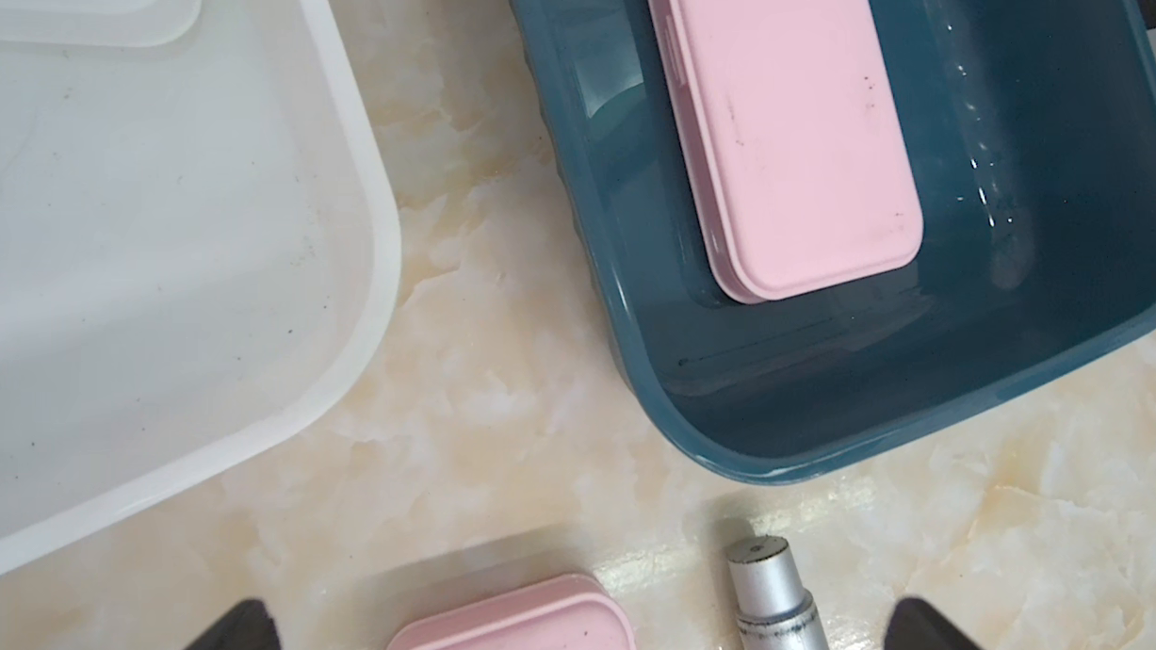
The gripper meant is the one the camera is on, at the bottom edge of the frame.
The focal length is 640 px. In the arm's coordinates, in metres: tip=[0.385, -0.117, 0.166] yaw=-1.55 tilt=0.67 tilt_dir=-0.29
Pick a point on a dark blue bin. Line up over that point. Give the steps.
Dark blue bin: at (1049, 272)
Spot straight below the gripper: (492, 488)
Error right in the picture ≈ 0.248 m
Error up in the picture ≈ 0.082 m
Picture right, in the arm's axes = (cos(yaw), sin(yaw)) = (cos(-1.55), sin(-1.55)) = (0.021, -1.000)
Picture up, in the arm's axes = (-sin(yaw), cos(yaw)) = (1.000, 0.021)
Move = error right · picture right + error up · picture up = 0.248 · (0.021, -1.000) + 0.082 · (1.000, 0.021) = (0.087, -0.246) m
Target = tip + move = (0.385, -0.117) + (0.087, -0.246) = (0.472, -0.363) m
Distance to move = √(0.087² + (-0.246)²) = 0.261 m
Lined up before the move (within 0.02 m)? 0.261 ≥ 0.02, so no
